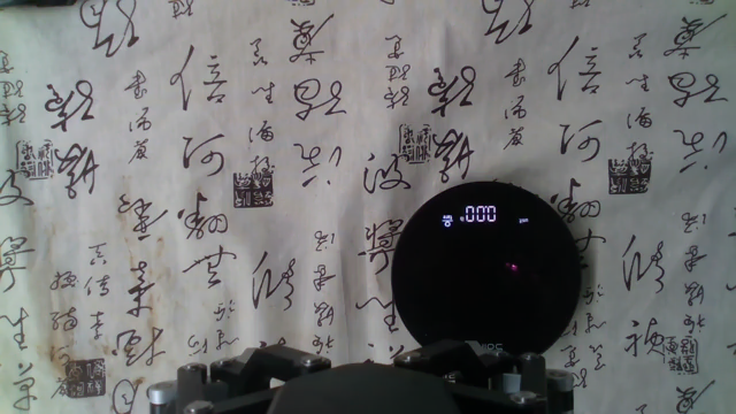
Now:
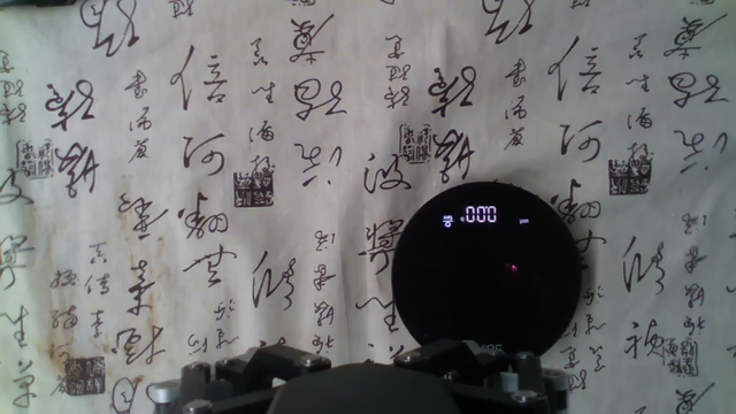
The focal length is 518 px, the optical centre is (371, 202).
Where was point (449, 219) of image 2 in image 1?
moved
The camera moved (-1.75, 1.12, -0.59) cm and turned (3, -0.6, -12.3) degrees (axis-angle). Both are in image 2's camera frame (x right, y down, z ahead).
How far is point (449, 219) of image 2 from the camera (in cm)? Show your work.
Same point in image 1: it moved, so can't triangulate
Estimated depth ≈ 41.0 cm
